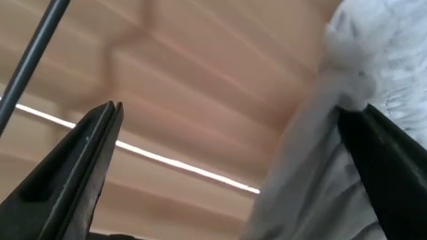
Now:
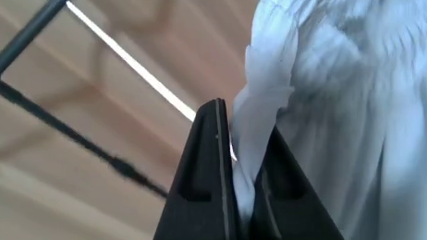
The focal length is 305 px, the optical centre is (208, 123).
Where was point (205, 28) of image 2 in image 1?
[156, 78]
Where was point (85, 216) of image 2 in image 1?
out of view
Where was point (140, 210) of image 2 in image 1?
out of view
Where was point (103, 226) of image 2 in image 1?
out of view
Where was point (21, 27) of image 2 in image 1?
out of view
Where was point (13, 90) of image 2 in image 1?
out of view
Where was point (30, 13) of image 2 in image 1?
out of view
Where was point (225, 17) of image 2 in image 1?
[172, 61]
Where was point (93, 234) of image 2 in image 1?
out of view
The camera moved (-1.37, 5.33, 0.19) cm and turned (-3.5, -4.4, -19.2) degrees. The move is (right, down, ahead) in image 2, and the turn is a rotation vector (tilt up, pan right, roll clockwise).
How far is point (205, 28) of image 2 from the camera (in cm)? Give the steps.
Match in image 1: (156, 78)
Lens distortion: small
With the camera's turn undone = (156, 78) rotated by (3.5, 4.4, 19.2) degrees = (200, 49)
Shift in y = 49 − 28 = 21 px
Pixels from centre = 49 − 123 = -74 px
Depth = (focal length × move down − pixels from centre × move ahead) ÷ shift = (305 × 5.33 − (-74) × 0.19) ÷ 21 = (1625.65 − (-14.06)) ÷ 21 = 1639.71 ÷ 21 = 78.1 cm
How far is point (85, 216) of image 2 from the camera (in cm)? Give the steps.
Match in image 1: out of view, so can't triangulate
Depth ≈ 95.7 cm
